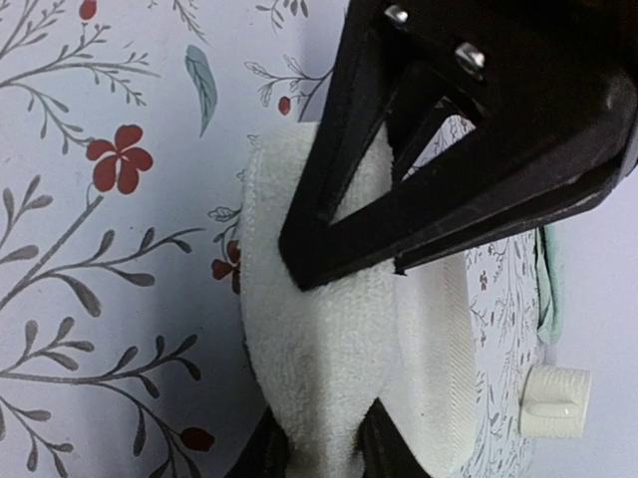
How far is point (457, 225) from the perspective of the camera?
2.37 inches

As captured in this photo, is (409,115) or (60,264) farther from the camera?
(409,115)

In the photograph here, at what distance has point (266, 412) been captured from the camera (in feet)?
0.26

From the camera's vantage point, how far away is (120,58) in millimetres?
77

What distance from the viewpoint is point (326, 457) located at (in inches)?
2.71

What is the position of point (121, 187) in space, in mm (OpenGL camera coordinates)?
(-52, 13, -78)

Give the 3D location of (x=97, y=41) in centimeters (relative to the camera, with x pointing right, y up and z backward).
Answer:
(-6.4, 5.6, -7.2)

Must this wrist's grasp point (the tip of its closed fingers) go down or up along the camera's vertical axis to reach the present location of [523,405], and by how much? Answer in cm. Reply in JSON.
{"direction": "down", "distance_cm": 15.1}

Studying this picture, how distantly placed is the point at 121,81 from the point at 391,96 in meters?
0.07

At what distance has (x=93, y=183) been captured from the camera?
0.07m

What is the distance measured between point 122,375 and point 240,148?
7.6cm

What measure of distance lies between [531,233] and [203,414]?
443 millimetres

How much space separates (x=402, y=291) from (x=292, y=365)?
0.07 m

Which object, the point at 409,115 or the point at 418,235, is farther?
the point at 409,115

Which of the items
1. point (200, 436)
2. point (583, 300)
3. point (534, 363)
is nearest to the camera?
point (200, 436)

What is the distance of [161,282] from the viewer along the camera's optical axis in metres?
0.08

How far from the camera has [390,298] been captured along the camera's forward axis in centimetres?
8.1

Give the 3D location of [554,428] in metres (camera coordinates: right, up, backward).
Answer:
(0.275, -0.226, -0.289)

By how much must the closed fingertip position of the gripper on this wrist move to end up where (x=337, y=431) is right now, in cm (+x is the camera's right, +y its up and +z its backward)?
(0.2, 0.7, 2.3)

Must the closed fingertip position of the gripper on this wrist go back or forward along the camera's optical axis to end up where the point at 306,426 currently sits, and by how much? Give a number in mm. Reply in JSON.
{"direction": "back", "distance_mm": 22}

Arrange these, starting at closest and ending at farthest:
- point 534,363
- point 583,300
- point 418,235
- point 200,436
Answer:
point 418,235 → point 200,436 → point 534,363 → point 583,300

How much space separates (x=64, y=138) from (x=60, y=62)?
0.076 ft

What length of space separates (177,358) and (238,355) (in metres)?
0.02

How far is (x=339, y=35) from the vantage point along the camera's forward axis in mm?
148

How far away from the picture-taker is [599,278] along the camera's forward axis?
1.300ft

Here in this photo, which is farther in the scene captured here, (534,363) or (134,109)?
(534,363)

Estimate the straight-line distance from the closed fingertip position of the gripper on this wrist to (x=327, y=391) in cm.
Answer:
2.8
